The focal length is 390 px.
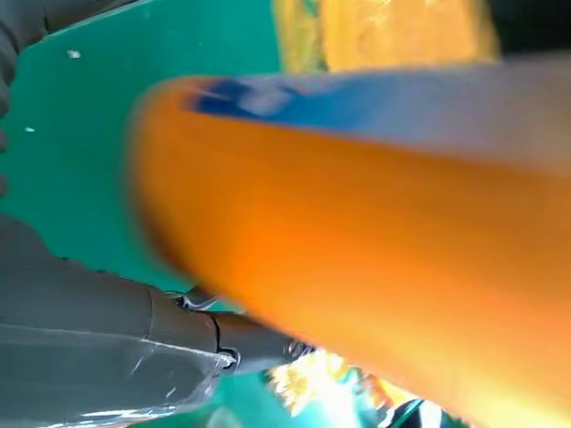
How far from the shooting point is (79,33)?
194mm

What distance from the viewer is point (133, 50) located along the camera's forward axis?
8.34 inches

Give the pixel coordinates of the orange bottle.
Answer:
[426,267]

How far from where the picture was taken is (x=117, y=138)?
0.739ft

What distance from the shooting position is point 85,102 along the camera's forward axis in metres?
0.207

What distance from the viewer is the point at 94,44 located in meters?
0.199

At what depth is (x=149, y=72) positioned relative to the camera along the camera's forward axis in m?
0.221

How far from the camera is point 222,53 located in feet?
0.800
